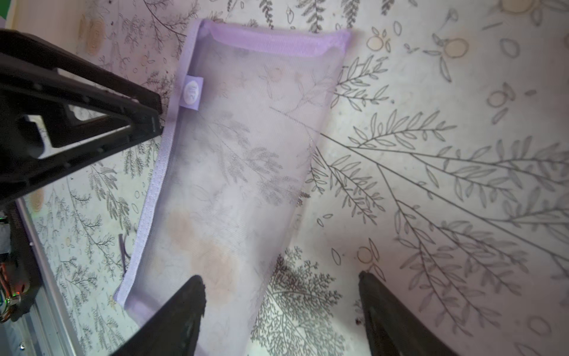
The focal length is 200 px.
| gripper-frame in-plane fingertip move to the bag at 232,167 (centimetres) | 3 to the left, 3 up |
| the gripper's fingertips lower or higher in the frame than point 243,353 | higher |
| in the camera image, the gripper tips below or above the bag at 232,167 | below |
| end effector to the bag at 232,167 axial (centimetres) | 6 |
